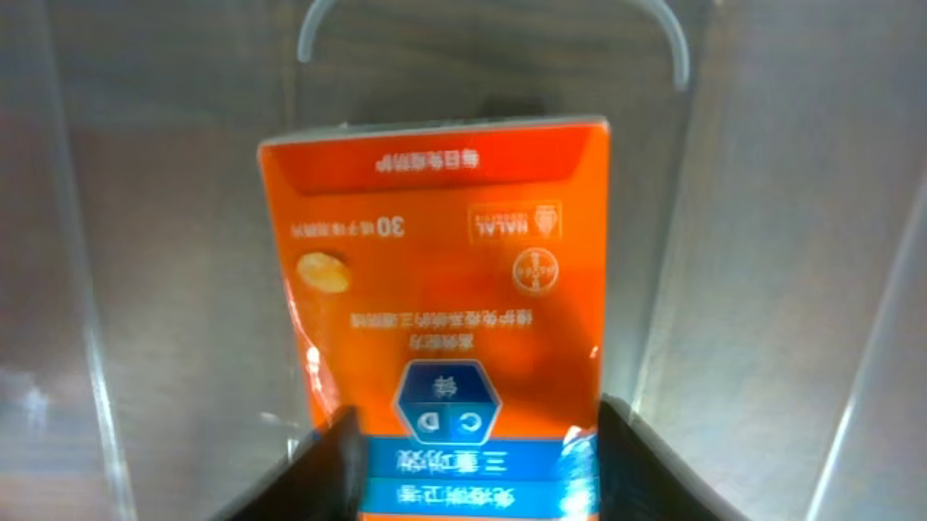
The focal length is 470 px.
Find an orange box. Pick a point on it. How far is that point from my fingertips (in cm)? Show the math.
Where the fingertips would meet: pixel (458, 431), depth ≈ 9.5 cm
Orange box: pixel (439, 219), depth ≈ 7.6 cm
Ahead = object depth - fingertip depth = 7.6 - 9.5 = -1.9 cm
Right of the fingertips ≈ -0.3 cm
Down from the fingertips ≈ -4.1 cm
Straight-line distance = √(ahead² + right² + down²) = √((-1.9)² + (-0.3)² + (-4.1)²) = 4.5 cm
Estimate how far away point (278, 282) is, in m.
0.149
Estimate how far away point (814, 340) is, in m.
0.139
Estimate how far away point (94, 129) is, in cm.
14.0
